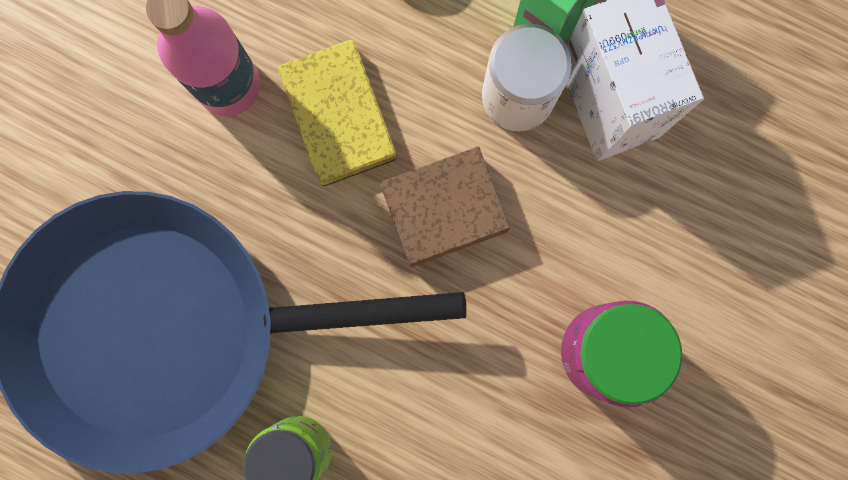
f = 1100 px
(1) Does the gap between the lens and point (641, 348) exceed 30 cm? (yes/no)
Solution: Yes.
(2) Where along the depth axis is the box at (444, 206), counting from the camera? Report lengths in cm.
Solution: 94.4 cm.
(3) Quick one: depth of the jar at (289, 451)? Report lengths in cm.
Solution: 84.1 cm.
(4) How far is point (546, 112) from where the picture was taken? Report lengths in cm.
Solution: 93.5 cm.
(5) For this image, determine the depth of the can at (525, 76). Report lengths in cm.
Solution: 87.2 cm.
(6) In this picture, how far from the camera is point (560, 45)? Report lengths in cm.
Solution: 87.4 cm.
